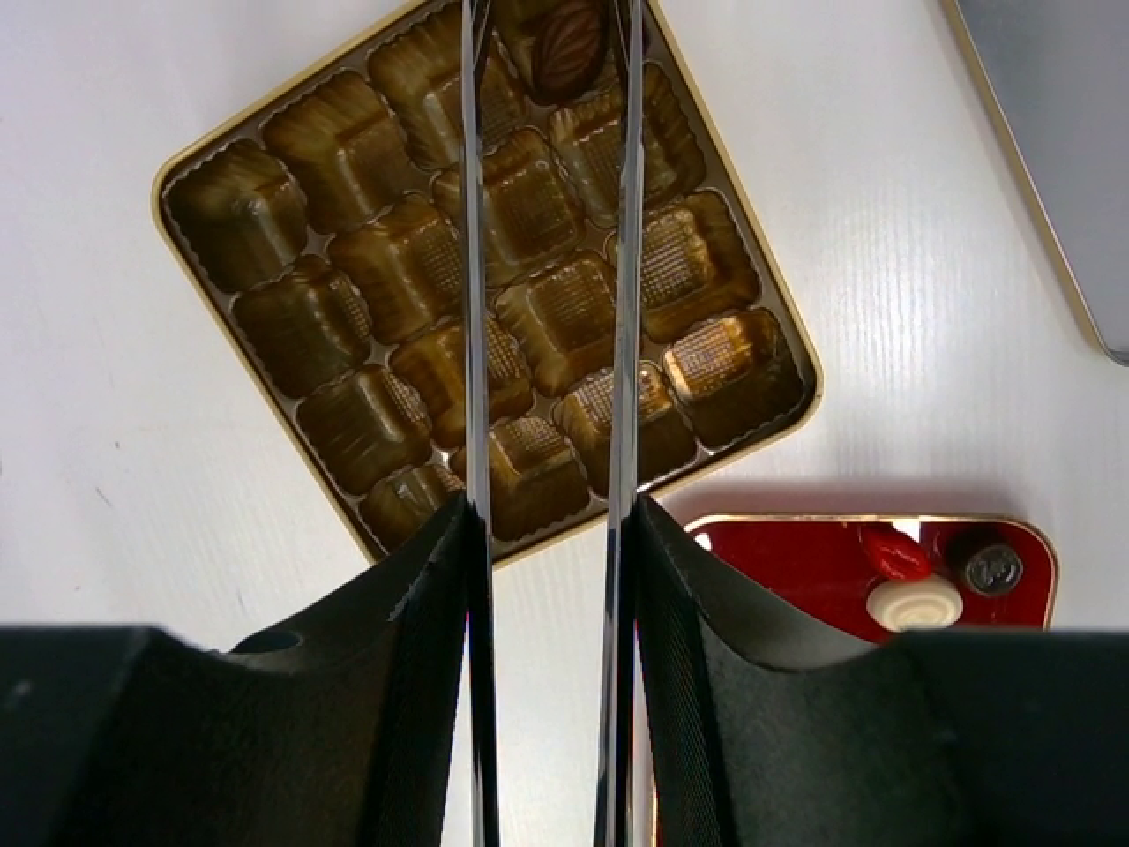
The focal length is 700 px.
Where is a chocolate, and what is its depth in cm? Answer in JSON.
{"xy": [570, 48], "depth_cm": 24.0}
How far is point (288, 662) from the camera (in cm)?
6.3
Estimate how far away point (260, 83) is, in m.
0.274
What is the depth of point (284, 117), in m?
0.228
